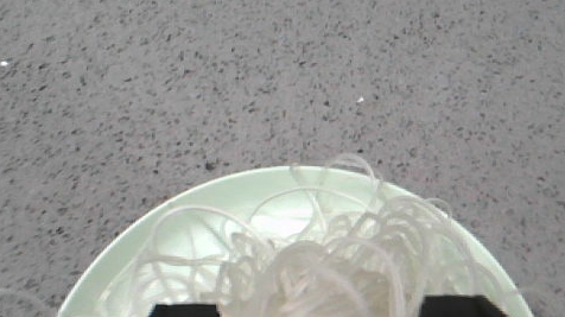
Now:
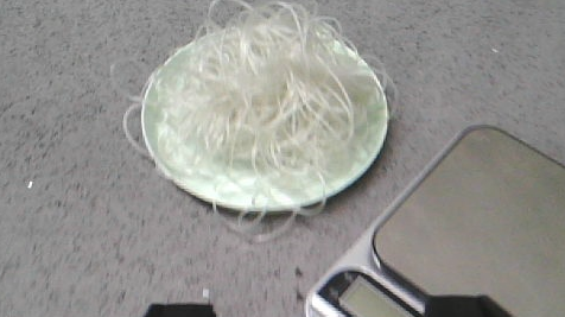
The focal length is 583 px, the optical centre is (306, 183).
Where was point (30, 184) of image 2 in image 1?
out of view
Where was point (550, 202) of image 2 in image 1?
out of view
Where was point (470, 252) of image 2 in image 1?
out of view
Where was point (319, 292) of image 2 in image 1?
out of view
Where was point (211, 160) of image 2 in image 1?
out of view
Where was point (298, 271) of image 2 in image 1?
out of view
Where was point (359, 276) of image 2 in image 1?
out of view
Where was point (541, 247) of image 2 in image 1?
out of view
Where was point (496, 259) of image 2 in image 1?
out of view
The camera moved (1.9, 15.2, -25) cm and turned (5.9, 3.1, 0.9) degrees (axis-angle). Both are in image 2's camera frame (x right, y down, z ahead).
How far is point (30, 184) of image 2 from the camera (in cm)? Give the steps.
In image 1: out of view, so can't triangulate
Estimated depth ≈ 42.1 cm
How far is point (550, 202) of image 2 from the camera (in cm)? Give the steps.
In image 1: out of view, so can't triangulate
Estimated depth ≈ 38.5 cm
